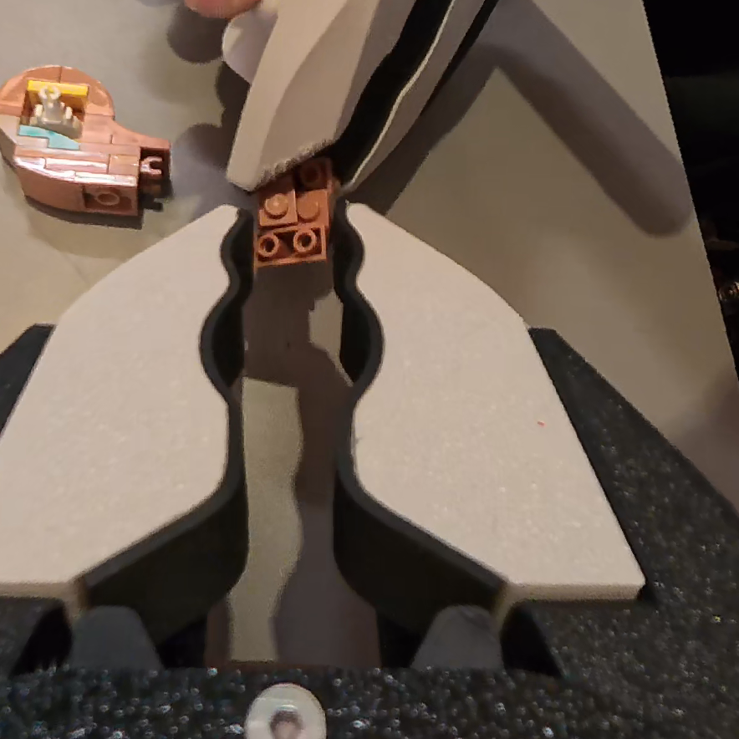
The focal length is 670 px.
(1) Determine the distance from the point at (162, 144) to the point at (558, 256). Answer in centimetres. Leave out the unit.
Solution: 13.1
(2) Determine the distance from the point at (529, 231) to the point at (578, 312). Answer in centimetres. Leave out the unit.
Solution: 3.0
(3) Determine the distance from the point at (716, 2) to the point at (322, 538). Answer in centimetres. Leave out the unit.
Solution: 24.4
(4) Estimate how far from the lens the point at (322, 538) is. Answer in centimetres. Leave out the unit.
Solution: 18.0
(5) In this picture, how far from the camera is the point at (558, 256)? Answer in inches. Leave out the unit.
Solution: 8.9
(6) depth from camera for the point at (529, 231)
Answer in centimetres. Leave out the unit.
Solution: 22.5
